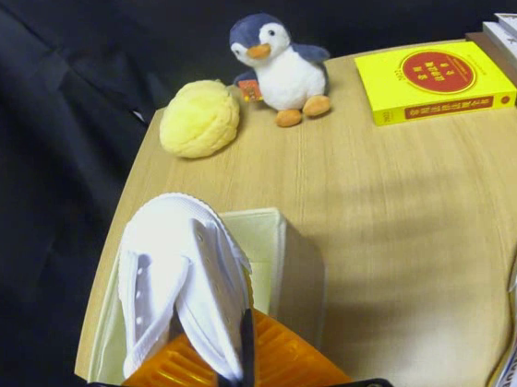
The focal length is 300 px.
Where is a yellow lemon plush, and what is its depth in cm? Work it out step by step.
Pixel: (198, 123)
Edge pixels: (161, 119), (238, 119)
Apparent span = 238 - 161 = 77 px
Actual span ≈ 13.9 cm
Depth = focal length * actual span / apparent span = 300 * 13.9 / 77 = 54.2 cm
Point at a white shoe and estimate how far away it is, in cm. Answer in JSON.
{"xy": [182, 258], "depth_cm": 12.2}
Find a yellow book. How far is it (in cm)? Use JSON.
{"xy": [436, 78], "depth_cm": 37.6}
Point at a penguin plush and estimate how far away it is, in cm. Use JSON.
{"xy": [288, 72], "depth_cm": 44.8}
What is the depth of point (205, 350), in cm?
9.6
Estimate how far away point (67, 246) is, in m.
0.876
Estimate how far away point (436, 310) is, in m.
0.258
